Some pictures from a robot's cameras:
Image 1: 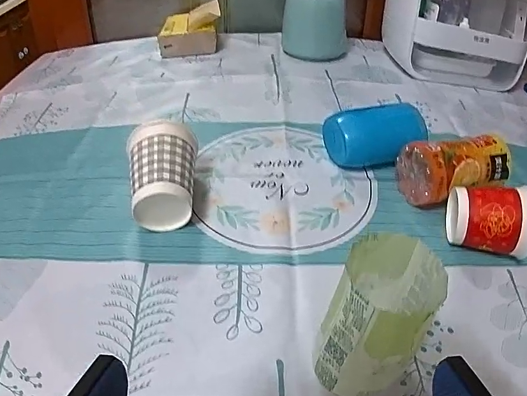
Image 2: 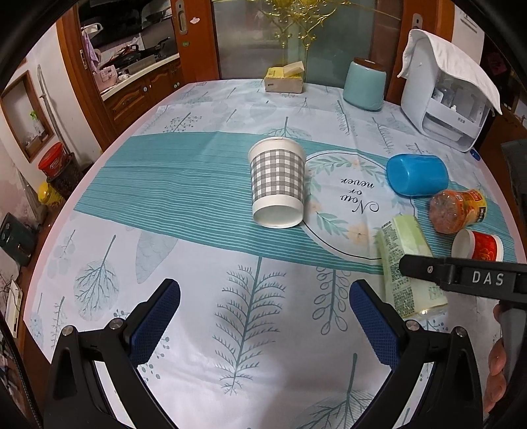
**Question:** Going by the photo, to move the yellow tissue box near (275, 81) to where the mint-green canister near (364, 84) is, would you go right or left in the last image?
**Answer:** right

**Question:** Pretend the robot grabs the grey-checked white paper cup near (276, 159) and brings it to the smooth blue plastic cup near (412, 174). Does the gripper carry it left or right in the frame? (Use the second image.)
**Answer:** right

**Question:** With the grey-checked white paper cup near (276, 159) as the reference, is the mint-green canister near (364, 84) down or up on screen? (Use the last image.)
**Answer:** up

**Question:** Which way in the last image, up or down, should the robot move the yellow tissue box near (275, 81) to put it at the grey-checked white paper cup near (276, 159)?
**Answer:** down

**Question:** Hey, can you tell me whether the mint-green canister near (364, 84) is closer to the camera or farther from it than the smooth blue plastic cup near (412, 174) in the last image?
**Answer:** farther

